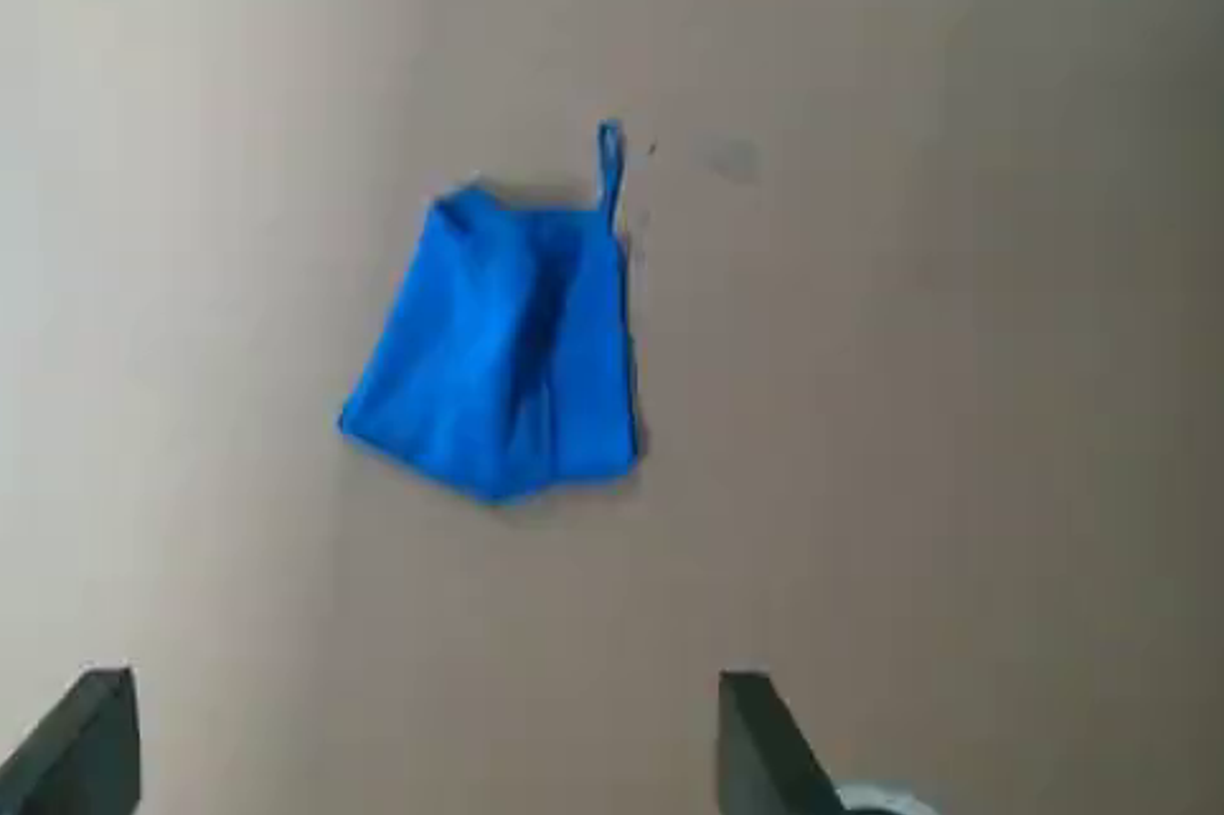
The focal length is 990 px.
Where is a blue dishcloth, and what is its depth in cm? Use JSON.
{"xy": [493, 389], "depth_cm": 52.1}
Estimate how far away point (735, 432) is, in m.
0.552
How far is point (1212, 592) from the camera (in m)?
0.607
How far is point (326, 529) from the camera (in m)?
0.535
